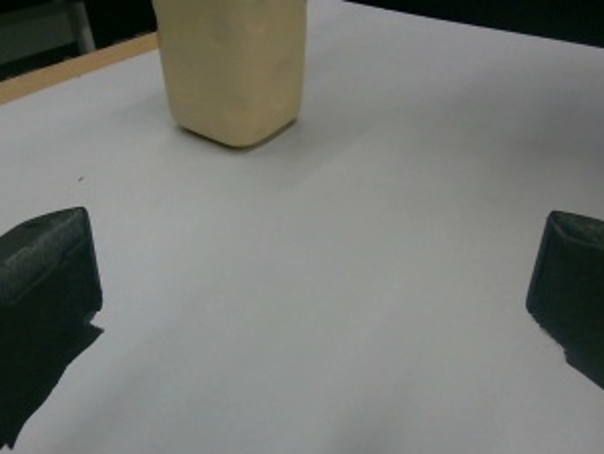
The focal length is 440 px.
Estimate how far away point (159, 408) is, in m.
0.166
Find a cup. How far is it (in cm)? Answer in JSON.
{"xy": [233, 65], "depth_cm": 26.3}
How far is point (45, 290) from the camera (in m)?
0.070
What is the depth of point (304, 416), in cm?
16.5
